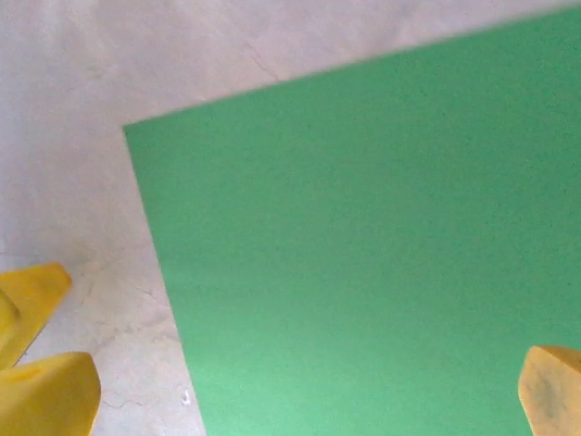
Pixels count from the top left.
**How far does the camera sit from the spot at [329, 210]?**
around 16.3 centimeters

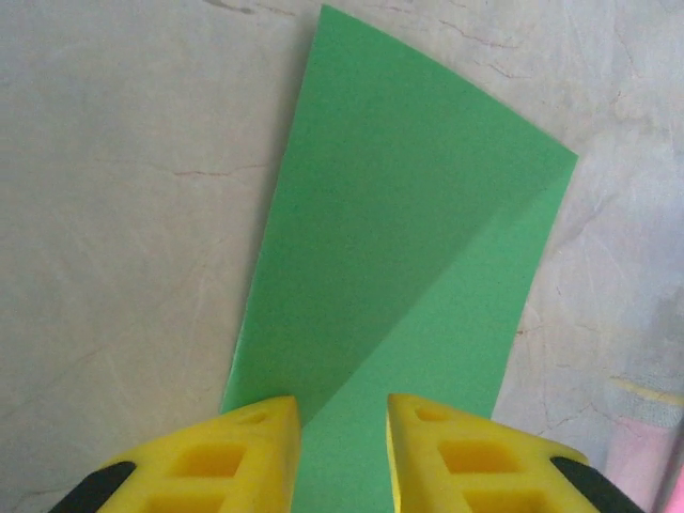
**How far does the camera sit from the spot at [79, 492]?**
around 5.7 centimeters

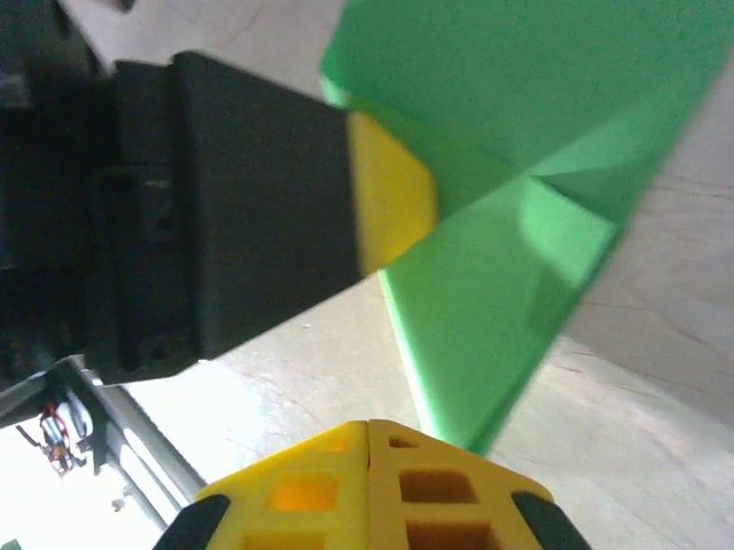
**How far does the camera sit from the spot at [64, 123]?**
around 7.0 centimeters

